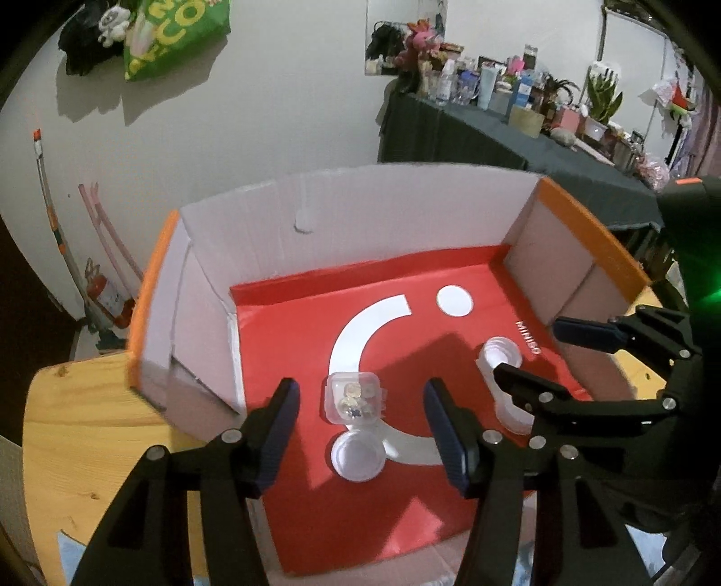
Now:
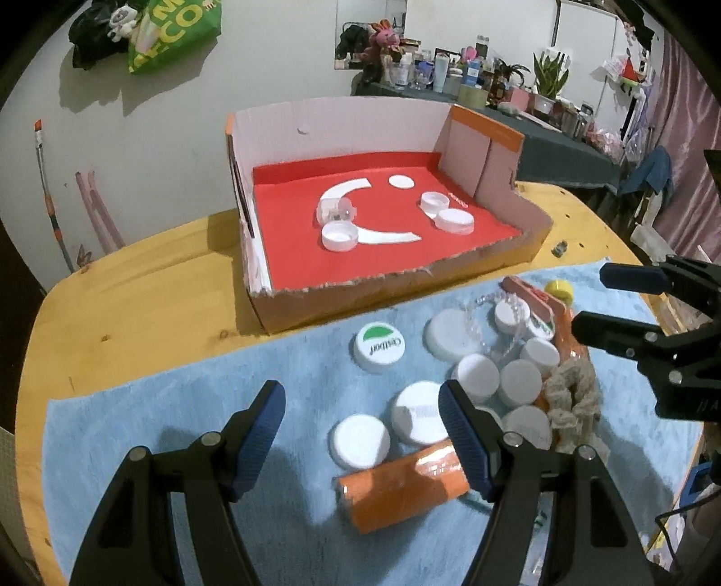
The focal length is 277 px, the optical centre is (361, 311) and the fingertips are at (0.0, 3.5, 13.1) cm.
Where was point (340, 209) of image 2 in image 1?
[362, 396]
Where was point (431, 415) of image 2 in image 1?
out of view
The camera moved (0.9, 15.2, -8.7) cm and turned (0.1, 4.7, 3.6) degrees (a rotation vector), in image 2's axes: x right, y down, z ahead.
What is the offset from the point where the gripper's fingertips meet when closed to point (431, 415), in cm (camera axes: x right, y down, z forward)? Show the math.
Match in image 1: out of view, so can't triangulate
Depth by eye ≈ 14.6 cm
Right of the camera ≈ 4.0 cm
Down from the camera ≈ 5.9 cm
Offset = (right, down, depth) - fingertips = (4.0, 5.9, 14.6) - (0.0, 3.5, 13.1) = (4.0, 2.4, 1.5) cm
Between the fingers? no
